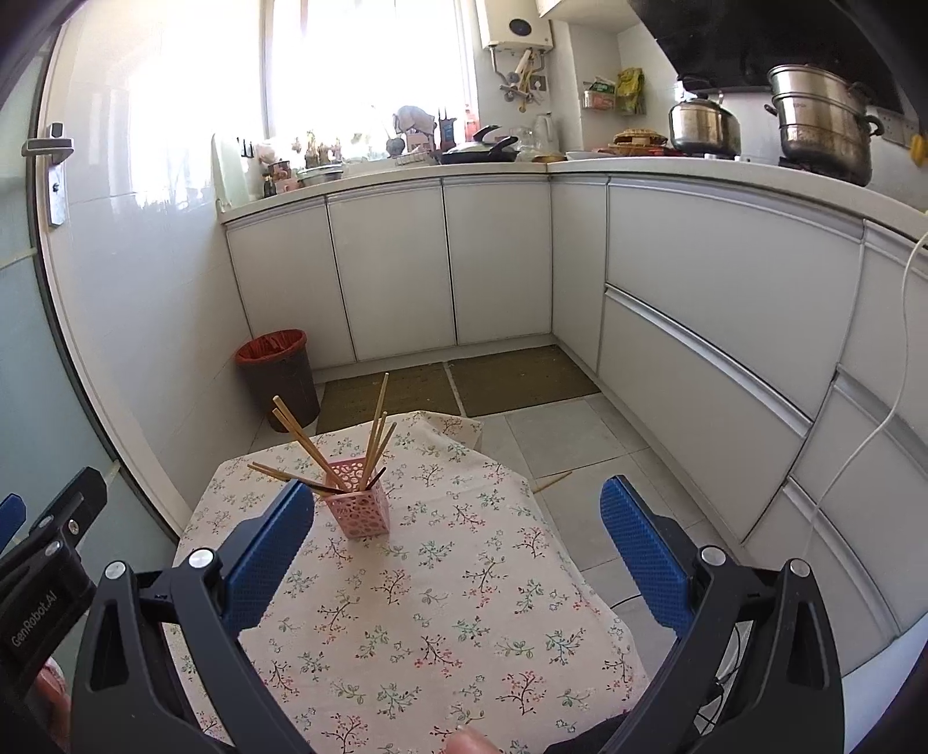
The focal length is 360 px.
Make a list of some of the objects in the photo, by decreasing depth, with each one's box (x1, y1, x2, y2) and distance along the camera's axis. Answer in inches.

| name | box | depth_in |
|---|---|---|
| brown floor mat | [449, 345, 599, 416] | 52.9 |
| brown floor mat | [316, 363, 460, 433] | 51.3 |
| black frying pan | [440, 125, 518, 165] | 46.1 |
| brown trash can | [235, 329, 320, 433] | 39.9 |
| pink plastic basket | [325, 458, 389, 539] | 18.5 |
| floral tablecloth | [177, 412, 648, 754] | 15.1 |

